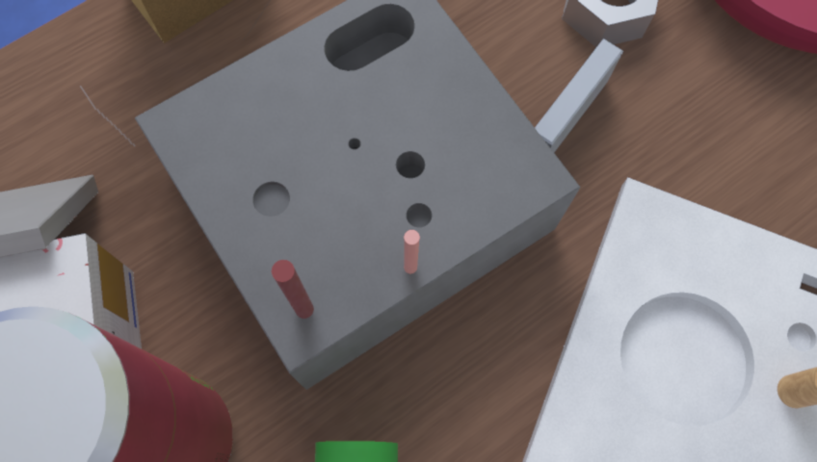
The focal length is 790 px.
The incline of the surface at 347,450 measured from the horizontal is 9 deg.
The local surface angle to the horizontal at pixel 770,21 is 83 deg.
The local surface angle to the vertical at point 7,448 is 90 deg.
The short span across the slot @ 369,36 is 2 centimetres.
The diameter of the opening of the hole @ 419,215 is 1 centimetre.
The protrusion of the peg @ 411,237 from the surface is 4 centimetres.
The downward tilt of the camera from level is 72 deg.
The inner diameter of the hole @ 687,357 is 5 centimetres.
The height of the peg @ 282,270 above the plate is 5 centimetres.
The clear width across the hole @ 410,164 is 1 centimetre.
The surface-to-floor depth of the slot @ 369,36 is 2 centimetres.
